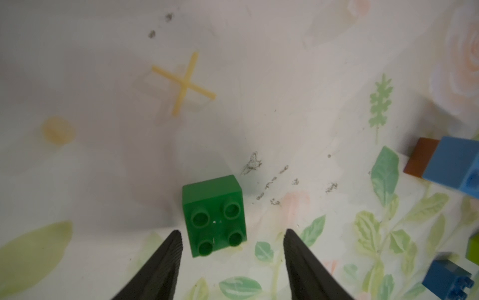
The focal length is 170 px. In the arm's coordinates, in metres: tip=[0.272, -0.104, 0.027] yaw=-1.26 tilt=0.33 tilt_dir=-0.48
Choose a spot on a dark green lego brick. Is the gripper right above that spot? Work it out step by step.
Dark green lego brick: at (213, 215)
Going straight down, the gripper lands at: (234, 240)
Gap right in the picture ≈ -0.011 m
Gap up in the picture ≈ 0.017 m
Picture right, in the arm's axes = (cos(yaw), sin(yaw)) = (cos(-1.26), sin(-1.26)) = (0.306, -0.952)
Picture up, in the arm's axes = (-sin(yaw), cos(yaw)) = (0.952, 0.306)
Move = gap right × picture right + gap up × picture up = -0.011 × (0.306, -0.952) + 0.017 × (0.952, 0.306) = (0.013, 0.016) m
Target = tip + move = (0.272, -0.104) + (0.013, 0.016) = (0.285, -0.088) m
Distance to move = √(0.013² + 0.016²) = 0.021 m
Lined up (within 0.02 m)? 0.021 ≥ 0.02, so no
